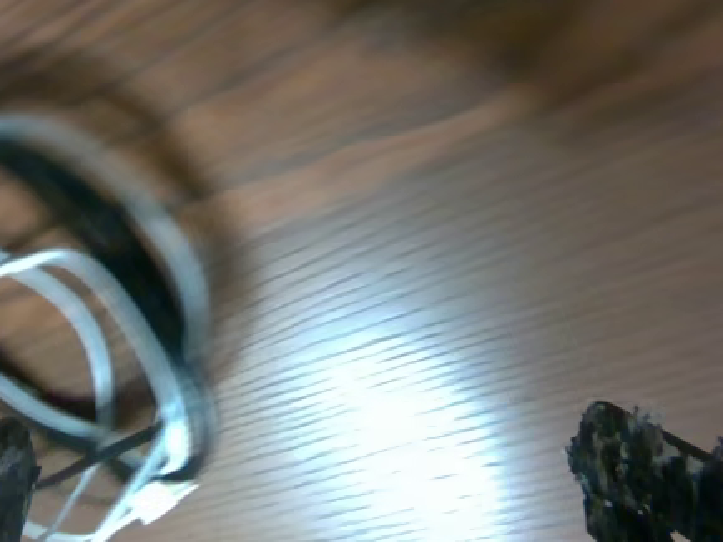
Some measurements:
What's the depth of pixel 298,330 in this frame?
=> 18.2 centimetres.
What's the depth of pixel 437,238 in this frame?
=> 17.0 centimetres.
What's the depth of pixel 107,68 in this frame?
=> 15.7 centimetres.
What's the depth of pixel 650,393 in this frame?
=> 18.3 centimetres.
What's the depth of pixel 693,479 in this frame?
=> 7.4 centimetres.
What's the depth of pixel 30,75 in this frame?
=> 15.8 centimetres.
